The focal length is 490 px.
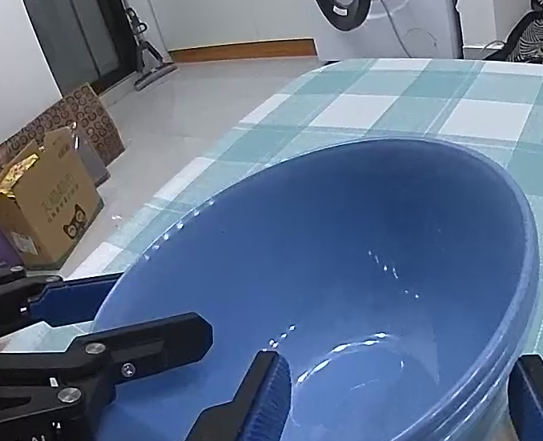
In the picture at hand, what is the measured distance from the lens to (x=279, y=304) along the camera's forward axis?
0.228m

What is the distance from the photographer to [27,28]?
5.229 feet

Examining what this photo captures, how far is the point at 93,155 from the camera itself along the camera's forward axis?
173.6cm

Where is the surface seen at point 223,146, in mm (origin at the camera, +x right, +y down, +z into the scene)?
(-57, -83, 554)

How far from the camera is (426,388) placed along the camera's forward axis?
0.171 m

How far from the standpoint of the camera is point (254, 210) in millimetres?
234

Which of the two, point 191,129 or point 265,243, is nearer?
point 265,243

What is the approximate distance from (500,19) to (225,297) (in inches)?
64.91

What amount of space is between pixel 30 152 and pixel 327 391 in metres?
1.499

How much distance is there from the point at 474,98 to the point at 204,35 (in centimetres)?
230.0

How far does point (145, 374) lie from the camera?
0.163m

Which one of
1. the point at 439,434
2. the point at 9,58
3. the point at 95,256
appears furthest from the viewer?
the point at 9,58

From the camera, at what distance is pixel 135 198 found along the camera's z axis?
5.234ft

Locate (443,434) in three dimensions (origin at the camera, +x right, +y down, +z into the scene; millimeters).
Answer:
(36, 48, 97)

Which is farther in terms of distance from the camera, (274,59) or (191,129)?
(274,59)

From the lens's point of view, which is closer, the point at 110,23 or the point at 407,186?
the point at 407,186

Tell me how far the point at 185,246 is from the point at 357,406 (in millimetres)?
105

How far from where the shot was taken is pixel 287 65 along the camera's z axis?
2.153 metres

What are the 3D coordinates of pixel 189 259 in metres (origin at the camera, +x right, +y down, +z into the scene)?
(-0.038, 0.018, 0.226)

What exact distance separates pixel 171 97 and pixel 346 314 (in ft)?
7.456

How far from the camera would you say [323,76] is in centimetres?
63.9

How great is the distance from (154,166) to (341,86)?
1.271 meters

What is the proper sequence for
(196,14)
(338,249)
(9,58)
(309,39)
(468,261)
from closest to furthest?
(468,261) < (338,249) < (9,58) < (309,39) < (196,14)
